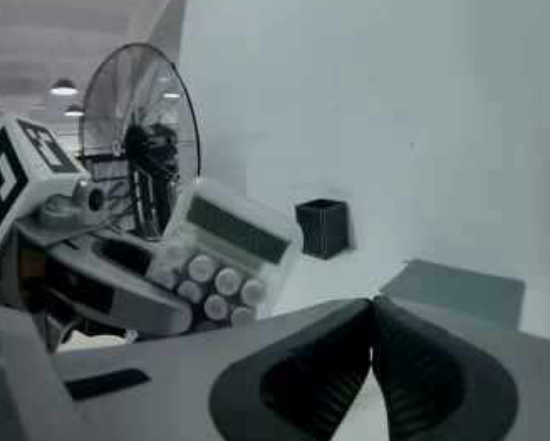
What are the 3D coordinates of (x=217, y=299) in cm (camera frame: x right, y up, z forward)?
(-4.3, -5.7, 19.6)

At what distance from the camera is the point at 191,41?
1403mm

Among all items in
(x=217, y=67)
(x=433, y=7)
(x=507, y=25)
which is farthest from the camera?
(x=217, y=67)

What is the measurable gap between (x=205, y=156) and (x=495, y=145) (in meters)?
1.30

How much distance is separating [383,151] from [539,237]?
1.186ft

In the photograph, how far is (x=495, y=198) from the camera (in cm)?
32.8

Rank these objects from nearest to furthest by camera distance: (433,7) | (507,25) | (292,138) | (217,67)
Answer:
(507,25) → (433,7) → (292,138) → (217,67)

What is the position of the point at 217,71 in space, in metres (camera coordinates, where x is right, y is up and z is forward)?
(-0.315, 0.682, 1.125)

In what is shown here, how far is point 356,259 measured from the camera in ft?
1.95

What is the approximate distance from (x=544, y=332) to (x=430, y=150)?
381 mm

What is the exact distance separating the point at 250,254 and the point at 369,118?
0.47 m

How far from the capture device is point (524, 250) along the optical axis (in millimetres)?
305

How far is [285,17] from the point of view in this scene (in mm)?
678

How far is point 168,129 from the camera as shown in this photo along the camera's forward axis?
1190 mm

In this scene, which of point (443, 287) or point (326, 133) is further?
point (326, 133)

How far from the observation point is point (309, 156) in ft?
2.32

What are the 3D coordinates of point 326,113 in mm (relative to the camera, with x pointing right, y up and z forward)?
(122, 280, 618)

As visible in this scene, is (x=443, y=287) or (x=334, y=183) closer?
(x=443, y=287)

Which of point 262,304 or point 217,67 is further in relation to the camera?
point 217,67

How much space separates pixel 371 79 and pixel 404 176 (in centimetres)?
24.0

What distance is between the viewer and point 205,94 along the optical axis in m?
1.26

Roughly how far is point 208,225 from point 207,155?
4.054 feet

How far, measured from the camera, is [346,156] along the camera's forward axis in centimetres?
59.6
